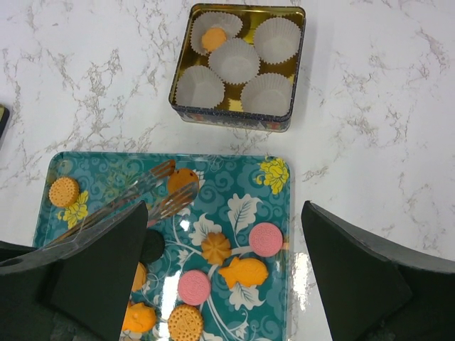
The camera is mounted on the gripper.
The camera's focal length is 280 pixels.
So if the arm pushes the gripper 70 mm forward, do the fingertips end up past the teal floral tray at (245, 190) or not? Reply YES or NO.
NO
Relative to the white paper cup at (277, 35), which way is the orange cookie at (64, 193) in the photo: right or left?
left
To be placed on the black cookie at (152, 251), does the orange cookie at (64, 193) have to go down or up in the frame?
down
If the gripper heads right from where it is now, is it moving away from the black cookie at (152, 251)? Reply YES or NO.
YES
